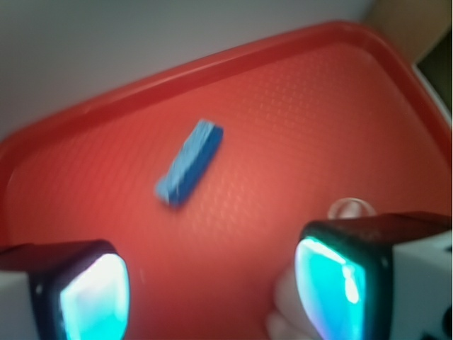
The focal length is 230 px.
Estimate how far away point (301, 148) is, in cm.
20.3
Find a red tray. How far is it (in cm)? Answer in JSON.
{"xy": [328, 120], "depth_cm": 21.1}
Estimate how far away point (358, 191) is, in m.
0.194
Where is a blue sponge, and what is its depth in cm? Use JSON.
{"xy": [175, 187], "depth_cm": 17.9}
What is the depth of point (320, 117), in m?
0.212
